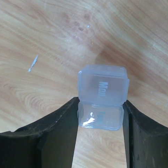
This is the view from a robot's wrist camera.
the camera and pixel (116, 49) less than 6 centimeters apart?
No
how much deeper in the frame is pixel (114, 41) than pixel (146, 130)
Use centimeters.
6.7 centimeters
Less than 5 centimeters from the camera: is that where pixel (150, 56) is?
No
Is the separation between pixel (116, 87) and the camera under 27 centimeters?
Yes
